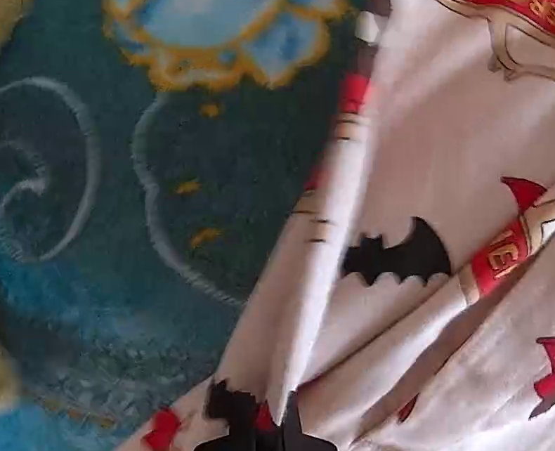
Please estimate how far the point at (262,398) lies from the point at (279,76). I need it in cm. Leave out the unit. 9.5
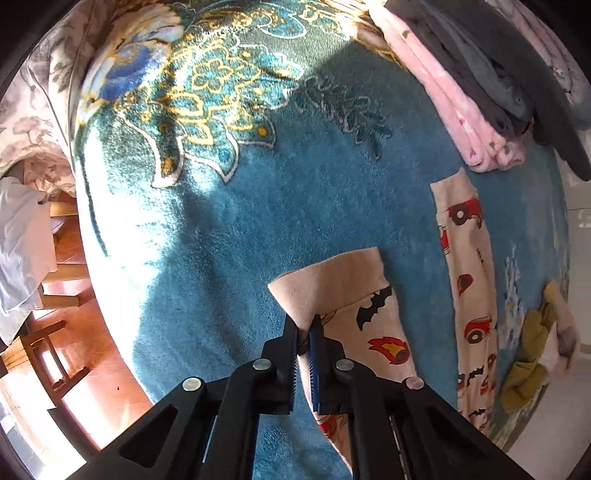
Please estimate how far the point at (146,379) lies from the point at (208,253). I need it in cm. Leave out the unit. 9.9
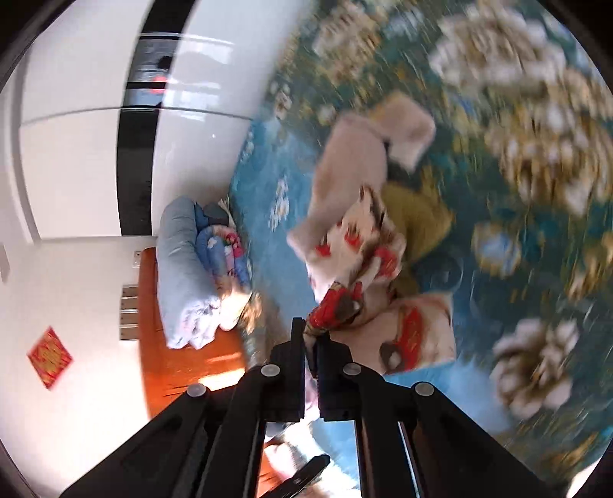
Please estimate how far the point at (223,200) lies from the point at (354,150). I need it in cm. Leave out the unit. 124.3
